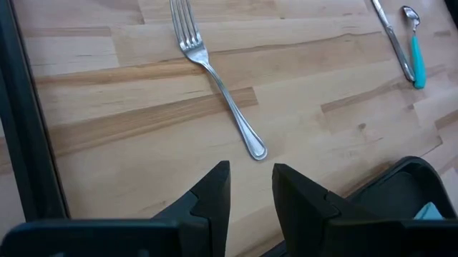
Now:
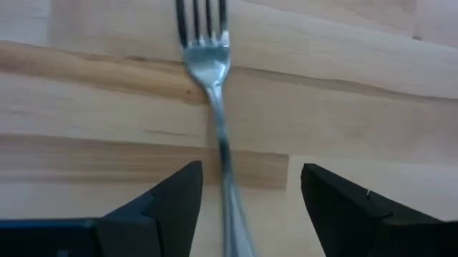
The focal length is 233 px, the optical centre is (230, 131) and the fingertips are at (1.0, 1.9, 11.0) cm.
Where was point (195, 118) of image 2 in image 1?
[202, 81]
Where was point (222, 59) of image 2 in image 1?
[203, 49]
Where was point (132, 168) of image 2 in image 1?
[182, 114]
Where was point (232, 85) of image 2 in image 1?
[213, 61]
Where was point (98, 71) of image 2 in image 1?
[148, 71]
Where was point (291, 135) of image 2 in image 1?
[250, 76]
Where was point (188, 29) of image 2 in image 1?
[181, 40]
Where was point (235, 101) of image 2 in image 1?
[217, 67]
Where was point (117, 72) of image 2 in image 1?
[157, 69]
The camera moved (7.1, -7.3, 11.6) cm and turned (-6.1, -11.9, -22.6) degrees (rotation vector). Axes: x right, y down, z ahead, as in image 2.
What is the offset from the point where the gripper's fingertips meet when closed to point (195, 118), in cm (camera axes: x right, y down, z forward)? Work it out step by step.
Same point in image 1: (202, 81)
Lens distortion: small
Corrected for the turn = (202, 81) rotated by (6.1, 11.9, 22.6) degrees = (276, 57)
Disparity in x = 276 - 195 = 81 px
Pixels from centre = 276 - 230 = 46 px
Depth = (focal length * move right - pixels from centre * move ahead) / disparity = (233 * 7.1 - 46 * 11.6) / 81 = (1654.3 - 533.6) / 81 = 1120.7 / 81 = 13.8 cm
Right of the camera = (x - centre x) * depth / focal length = (195 - 230) * 13.8 / 233 = -2.1 cm
Down from the camera = (y - centre y) * depth / focal length = (118 - 131) * 13.8 / 233 = -0.8 cm
Offset = (right, down, depth) - fingertips = (-2.1, -0.8, 13.8) - (1.0, 1.9, 11.0) = (-3.1, -2.7, 2.8) cm
If I closed now, would that point be between the fingertips? no
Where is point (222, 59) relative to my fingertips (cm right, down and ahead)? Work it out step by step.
Same point in image 1: (203, 49)
Lens distortion: small
Corrected for the turn = (203, 49) rotated by (6.1, 11.9, 22.6) degrees = (291, 25)
Disparity in x = 291 - 222 = 69 px
Pixels from centre = 291 - 230 = 61 px
Depth = (focal length * move right - pixels from centre * move ahead) / disparity = (233 * 7.1 - 61 * 11.6) / 69 = (1654.3 - 707.6) / 69 = 946.7 / 69 = 13.7 cm
Right of the camera = (x - centre x) * depth / focal length = (222 - 230) * 13.7 / 233 = -0.5 cm
Down from the camera = (y - centre y) * depth / focal length = (59 - 131) * 13.7 / 233 = -4.2 cm
Offset = (right, down, depth) - fingertips = (-0.5, -4.2, 13.7) - (1.0, 1.9, 11.0) = (-1.5, -6.1, 2.7) cm
If I closed now, would that point be between the fingertips? no
